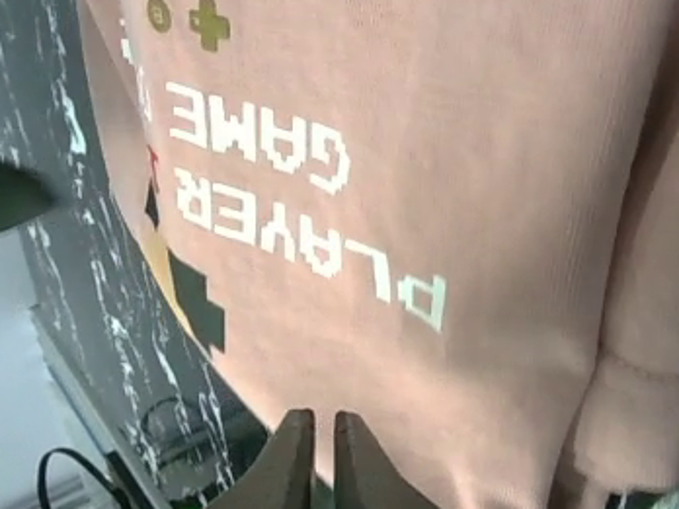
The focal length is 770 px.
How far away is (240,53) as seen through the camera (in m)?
0.160

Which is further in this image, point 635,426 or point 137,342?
point 137,342

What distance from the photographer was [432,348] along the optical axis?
15.5 centimetres

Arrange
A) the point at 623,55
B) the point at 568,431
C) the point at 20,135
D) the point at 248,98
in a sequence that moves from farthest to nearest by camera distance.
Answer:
the point at 20,135 > the point at 248,98 > the point at 568,431 > the point at 623,55

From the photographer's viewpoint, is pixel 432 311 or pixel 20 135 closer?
pixel 432 311

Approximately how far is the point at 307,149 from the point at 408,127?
1.07 inches

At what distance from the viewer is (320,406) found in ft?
0.616

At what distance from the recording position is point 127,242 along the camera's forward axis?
1.338ft

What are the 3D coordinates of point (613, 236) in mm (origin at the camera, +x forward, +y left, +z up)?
(118, -42, 3)

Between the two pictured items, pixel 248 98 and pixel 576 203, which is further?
pixel 248 98

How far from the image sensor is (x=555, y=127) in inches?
4.45

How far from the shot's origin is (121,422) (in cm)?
59.3

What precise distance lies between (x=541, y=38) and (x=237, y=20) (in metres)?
0.071

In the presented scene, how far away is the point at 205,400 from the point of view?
0.391 m

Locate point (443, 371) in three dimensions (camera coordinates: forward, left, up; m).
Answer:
(0.155, -0.021, -0.024)

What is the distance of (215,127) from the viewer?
0.563 ft

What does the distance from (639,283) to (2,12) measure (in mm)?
441

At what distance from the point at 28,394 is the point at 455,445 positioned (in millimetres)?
787

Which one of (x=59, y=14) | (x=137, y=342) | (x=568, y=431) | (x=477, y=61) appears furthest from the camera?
(x=137, y=342)

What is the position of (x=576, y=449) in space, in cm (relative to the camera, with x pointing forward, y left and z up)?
(14.3, -4.5, -3.7)

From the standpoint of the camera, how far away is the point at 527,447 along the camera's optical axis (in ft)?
0.482

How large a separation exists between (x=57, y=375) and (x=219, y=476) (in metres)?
0.760

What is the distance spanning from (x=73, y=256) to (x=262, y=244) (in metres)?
0.390
